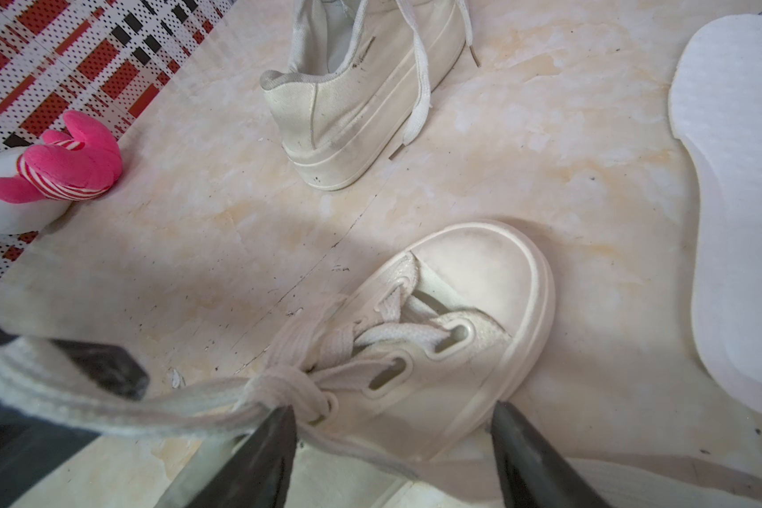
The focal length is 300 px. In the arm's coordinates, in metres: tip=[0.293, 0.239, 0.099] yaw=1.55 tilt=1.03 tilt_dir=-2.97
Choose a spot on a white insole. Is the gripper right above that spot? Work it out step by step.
White insole: at (742, 83)
Going straight down, the gripper lands at: (440, 440)
Gap right in the image ≈ 0.212 m
Gap up in the image ≈ 0.184 m
Image right, in the arm's axes = (cos(yaw), sin(yaw)) = (cos(1.55), sin(1.55)) = (0.021, 1.000)
Image up, in the arm's axes = (-sin(yaw), cos(yaw)) = (-1.000, 0.021)
Move = gap right × image right + gap up × image up = 0.212 × (0.021, 1.000) + 0.184 × (-1.000, 0.021) = (-0.180, 0.216) m
Target = tip + move = (0.293, 0.239) + (-0.180, 0.216) = (0.113, 0.455) m
Distance to move = √((-0.180)² + 0.216²) = 0.281 m
Lined up (within 0.02 m)? 0.281 ≥ 0.02, so no
